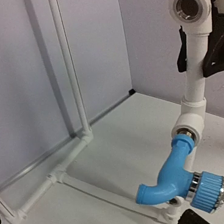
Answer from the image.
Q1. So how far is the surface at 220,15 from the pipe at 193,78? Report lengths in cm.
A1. Around 9.1 centimeters, point to point.

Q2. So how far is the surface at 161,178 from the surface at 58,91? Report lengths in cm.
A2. Around 60.0 centimeters, point to point.

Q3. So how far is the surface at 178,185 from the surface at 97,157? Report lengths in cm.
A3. Around 51.1 centimeters, point to point.

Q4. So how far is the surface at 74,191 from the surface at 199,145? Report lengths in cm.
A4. Around 41.8 centimeters, point to point.

